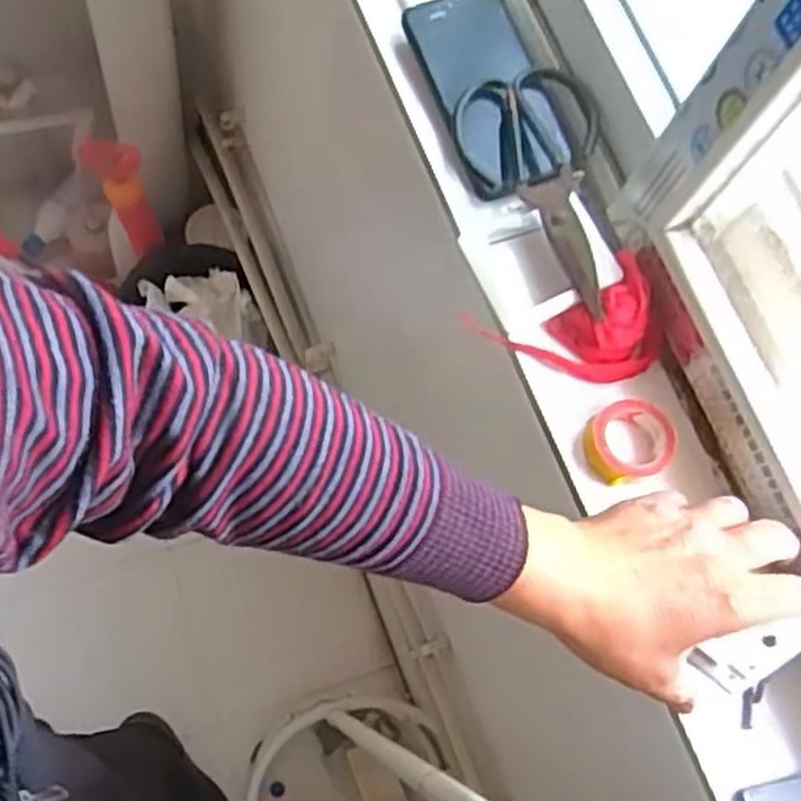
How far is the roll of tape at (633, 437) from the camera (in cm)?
58.4
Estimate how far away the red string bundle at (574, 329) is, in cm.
59.5
